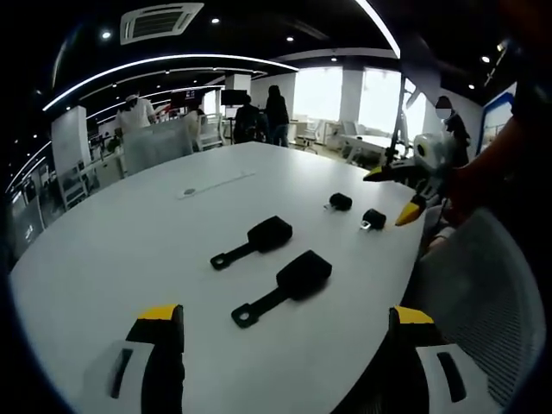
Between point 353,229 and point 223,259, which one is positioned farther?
point 353,229

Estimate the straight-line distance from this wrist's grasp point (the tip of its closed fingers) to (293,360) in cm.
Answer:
11.8

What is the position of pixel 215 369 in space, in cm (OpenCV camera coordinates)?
(-8.1, 17.3, 14.8)

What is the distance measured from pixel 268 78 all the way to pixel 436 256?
22.020 ft

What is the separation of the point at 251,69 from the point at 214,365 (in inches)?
249.24

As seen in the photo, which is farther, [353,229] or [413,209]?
[353,229]

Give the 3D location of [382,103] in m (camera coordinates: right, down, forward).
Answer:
(2.264, -2.741, 3.171)

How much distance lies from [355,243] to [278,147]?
827 millimetres

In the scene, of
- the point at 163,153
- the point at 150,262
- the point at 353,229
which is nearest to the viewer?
the point at 150,262

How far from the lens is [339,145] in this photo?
13.330 ft

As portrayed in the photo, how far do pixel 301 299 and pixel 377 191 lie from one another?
0.476 metres

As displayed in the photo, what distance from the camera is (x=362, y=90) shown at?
3325 millimetres

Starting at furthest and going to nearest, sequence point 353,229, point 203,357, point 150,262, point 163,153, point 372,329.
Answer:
1. point 163,153
2. point 353,229
3. point 150,262
4. point 372,329
5. point 203,357

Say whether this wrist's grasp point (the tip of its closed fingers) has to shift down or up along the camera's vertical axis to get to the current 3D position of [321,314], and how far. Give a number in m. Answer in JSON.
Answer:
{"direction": "down", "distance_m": 0.069}

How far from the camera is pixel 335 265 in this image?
0.298 meters

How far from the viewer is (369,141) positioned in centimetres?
186.8

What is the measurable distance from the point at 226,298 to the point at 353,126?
281.2 centimetres

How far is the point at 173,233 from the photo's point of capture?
1.128ft

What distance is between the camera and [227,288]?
249 mm

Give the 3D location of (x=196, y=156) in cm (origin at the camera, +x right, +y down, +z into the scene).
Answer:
(-48.5, -34.9, 86.9)

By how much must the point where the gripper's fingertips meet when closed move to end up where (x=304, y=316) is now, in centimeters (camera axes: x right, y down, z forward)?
(2.3, 7.0, 10.4)

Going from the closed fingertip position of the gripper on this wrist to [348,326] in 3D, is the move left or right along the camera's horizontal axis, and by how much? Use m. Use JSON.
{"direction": "right", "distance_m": 0.080}

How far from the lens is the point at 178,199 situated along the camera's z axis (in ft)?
1.508

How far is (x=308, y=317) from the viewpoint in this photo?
0.218 metres

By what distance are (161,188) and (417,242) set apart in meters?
0.784

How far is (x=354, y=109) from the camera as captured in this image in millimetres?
3683

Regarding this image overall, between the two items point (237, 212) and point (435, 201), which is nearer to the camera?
point (435, 201)
